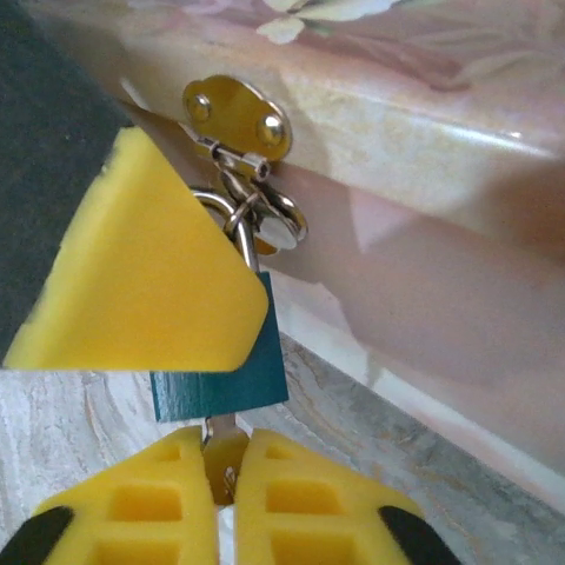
claw tip to the key distance: 1.2 cm
sideways alignment to the brass hasp: 0.2 cm right
fingertip aim correction toward the pink picture-printed box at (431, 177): 2.7 cm right, 5.9 cm up
pre-approach gripper alignment for the small blue padlock: 0.1 cm right, 2.1 cm up
